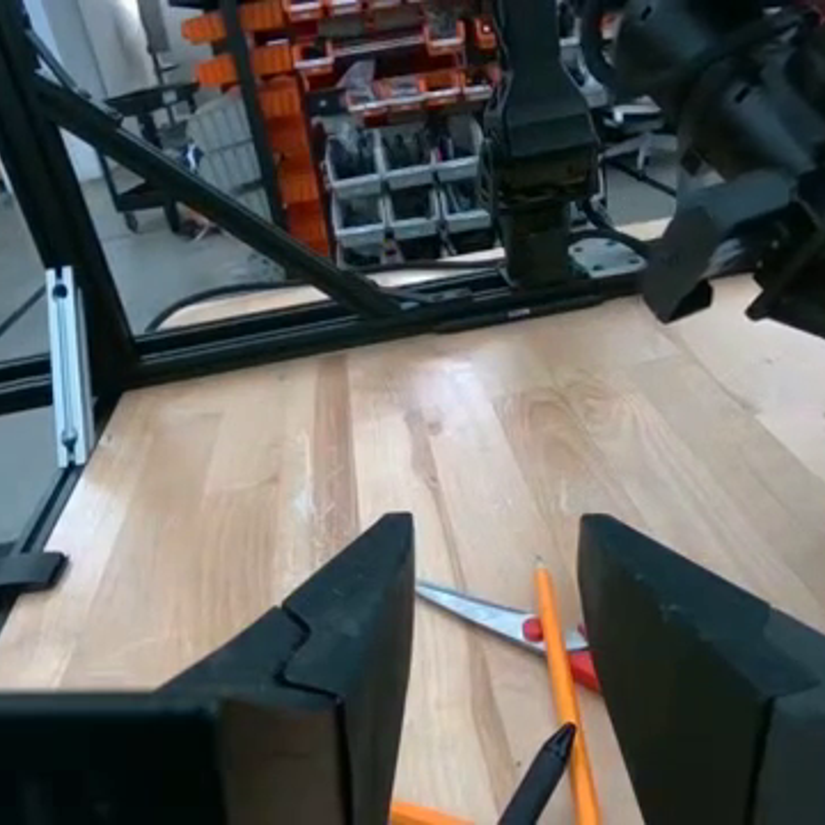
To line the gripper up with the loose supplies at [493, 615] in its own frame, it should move 2.0 centimeters right and 13.7 centimeters down.
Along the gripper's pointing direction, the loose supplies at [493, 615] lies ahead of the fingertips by 17.3 centimeters.
